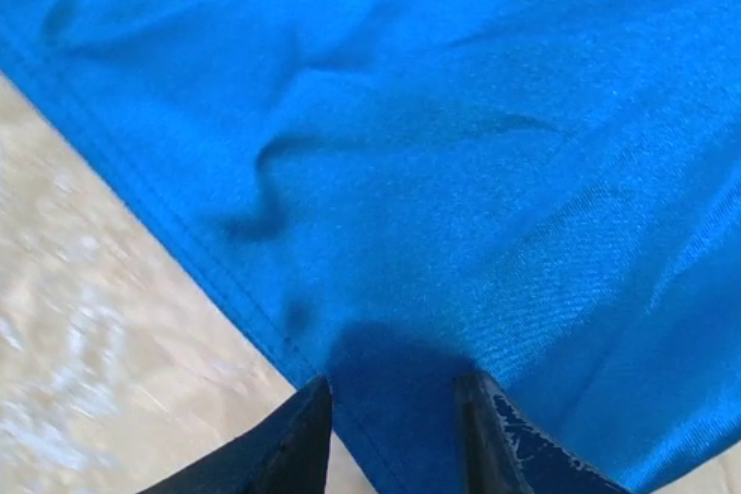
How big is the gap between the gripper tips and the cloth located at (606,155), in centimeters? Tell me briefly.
Right now, the cloth located at (606,155) is 6.8 centimeters from the gripper tips.
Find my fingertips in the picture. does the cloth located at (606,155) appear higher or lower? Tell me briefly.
In the picture, the cloth located at (606,155) appears higher than the fingertips.
